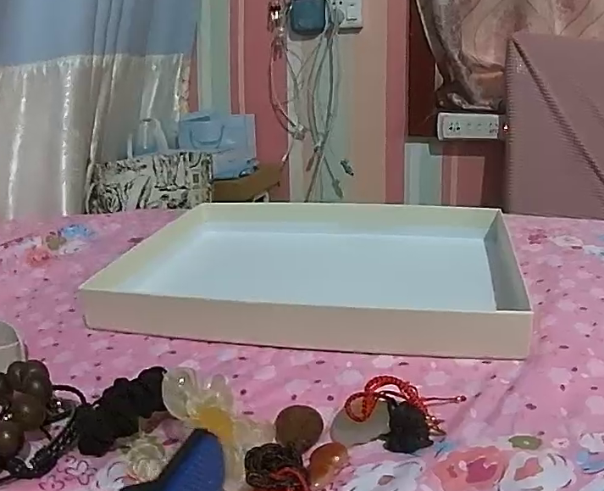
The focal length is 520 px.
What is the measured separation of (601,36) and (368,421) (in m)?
1.17

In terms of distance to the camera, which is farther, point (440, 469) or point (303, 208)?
point (303, 208)

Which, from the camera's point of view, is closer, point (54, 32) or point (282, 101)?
point (54, 32)

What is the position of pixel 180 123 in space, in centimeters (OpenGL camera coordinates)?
(-31.2, 30.3, -126.8)

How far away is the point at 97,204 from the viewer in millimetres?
964

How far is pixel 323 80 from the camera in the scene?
1229 mm

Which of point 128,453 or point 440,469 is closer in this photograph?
point 440,469

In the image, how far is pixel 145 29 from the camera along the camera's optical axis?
1114 mm

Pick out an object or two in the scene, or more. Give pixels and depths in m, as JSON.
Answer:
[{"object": "empty white tray", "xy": [302, 328], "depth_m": 0.332}, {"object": "bag", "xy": [152, 177], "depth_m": 0.933}, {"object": "black scrunchie", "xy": [120, 407], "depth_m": 0.244}]

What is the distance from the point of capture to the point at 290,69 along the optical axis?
1239mm

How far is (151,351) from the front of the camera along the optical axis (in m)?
0.35

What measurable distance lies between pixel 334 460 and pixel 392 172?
1084 millimetres

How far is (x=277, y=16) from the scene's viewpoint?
119.6 centimetres

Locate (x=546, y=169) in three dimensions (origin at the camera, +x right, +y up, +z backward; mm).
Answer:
(522, 173, -1034)

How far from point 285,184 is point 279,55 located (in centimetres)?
32.6

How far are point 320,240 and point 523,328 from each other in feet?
0.93

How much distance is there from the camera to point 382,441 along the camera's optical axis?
0.804 feet

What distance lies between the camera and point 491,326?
297 mm
